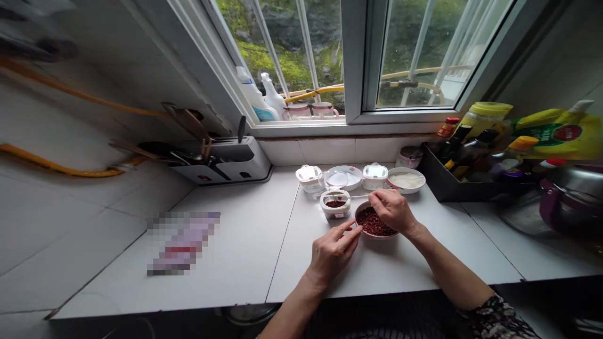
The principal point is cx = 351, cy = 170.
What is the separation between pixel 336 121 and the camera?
507 mm

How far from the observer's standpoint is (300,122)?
51.2 cm

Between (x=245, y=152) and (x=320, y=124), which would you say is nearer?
(x=245, y=152)

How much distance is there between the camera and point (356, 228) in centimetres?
32.0

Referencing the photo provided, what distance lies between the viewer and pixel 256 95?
1.620 feet

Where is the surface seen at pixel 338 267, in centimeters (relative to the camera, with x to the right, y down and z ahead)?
(-2.3, 23.1, 26.5)

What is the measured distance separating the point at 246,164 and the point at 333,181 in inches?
10.87

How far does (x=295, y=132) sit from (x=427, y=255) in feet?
1.787

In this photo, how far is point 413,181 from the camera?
468 millimetres

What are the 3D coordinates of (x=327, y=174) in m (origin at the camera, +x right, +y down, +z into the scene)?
(-0.079, 0.017, 0.493)

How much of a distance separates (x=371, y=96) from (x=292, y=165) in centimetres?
44.4

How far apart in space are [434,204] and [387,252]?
233 millimetres

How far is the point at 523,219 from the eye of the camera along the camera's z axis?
0.357 meters

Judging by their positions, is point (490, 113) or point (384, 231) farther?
point (490, 113)

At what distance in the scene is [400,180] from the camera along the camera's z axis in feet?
1.581

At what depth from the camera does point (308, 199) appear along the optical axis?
1.510ft

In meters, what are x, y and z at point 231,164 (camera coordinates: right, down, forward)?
(-0.358, -0.024, 0.442)

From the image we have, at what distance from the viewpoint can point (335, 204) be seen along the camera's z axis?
1.370 feet

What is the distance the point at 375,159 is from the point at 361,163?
63mm

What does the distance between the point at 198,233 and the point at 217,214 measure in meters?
0.064
